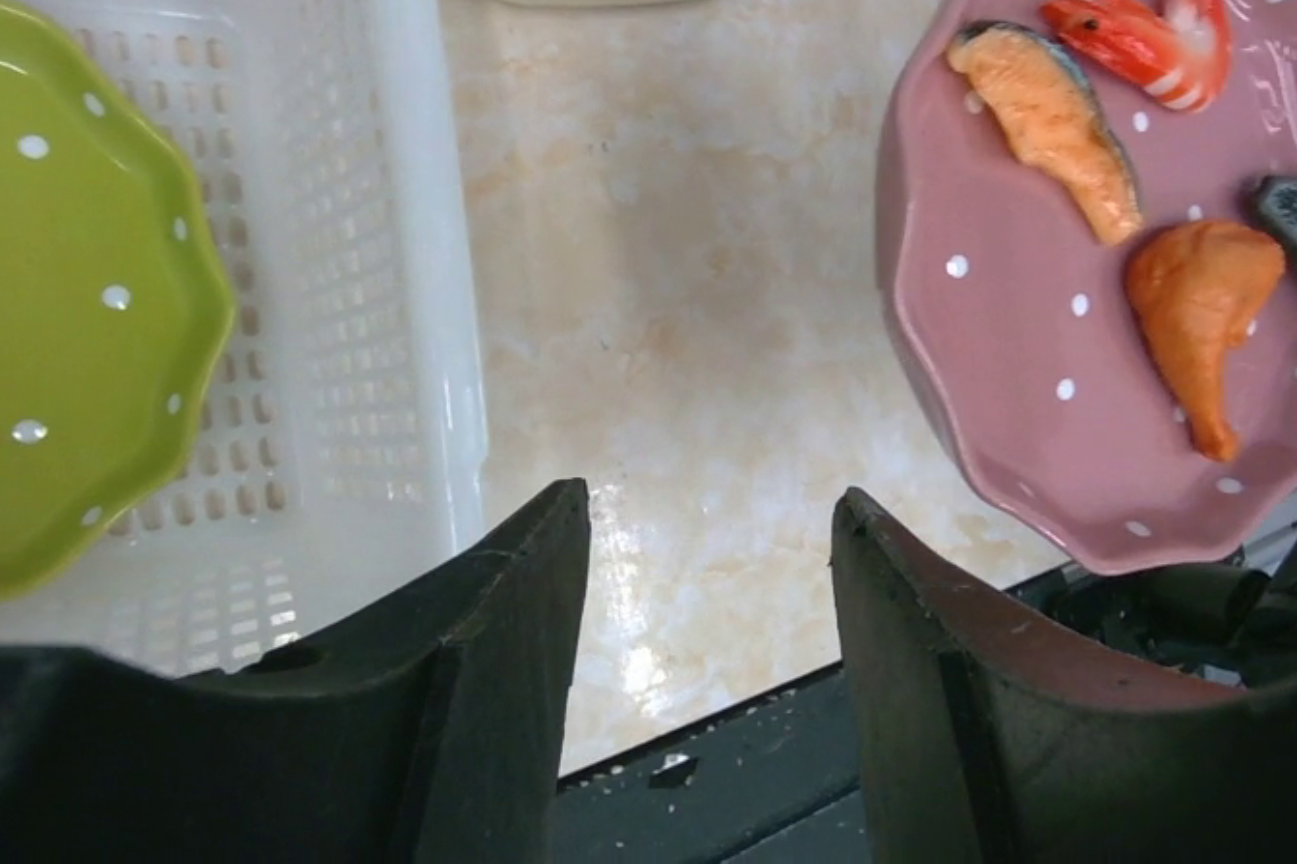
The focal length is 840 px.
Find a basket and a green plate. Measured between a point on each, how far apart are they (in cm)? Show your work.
Basket: at (412, 285), depth ≈ 23.3 cm
Green plate: at (26, 304), depth ≈ 25.6 cm
Difference across the image ≈ 12.9 cm
Depth difference = 25.6 - 23.3 = 2.3 cm
Total distance = √(difference across the image² + depth difference²) = √(12.9² + 2.3²) = 13.1 cm
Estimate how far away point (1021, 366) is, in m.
0.23
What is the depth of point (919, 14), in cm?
46.4
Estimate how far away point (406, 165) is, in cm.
23.1
